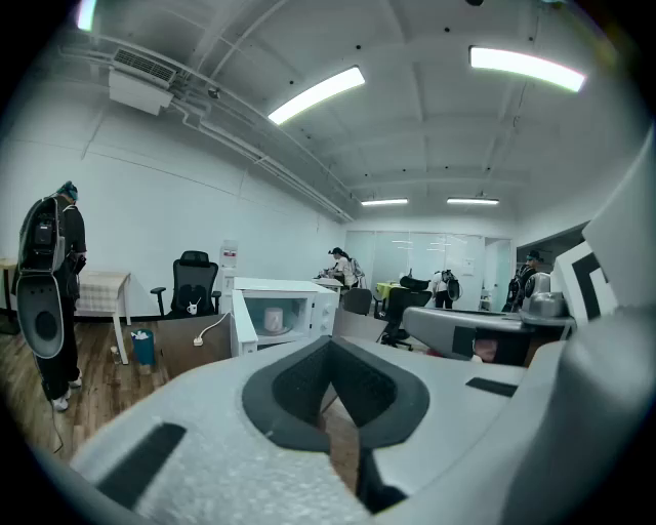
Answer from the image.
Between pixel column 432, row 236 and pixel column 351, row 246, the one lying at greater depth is pixel column 351, row 246.
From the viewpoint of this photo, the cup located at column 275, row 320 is 0.61 m away.
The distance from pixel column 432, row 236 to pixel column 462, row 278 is 1.49 m.
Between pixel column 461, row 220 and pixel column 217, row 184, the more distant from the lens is pixel column 461, row 220.
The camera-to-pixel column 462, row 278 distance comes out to 3.50 m.
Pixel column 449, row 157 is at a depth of 2.54 m.
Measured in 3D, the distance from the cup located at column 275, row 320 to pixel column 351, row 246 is 4.81 m.
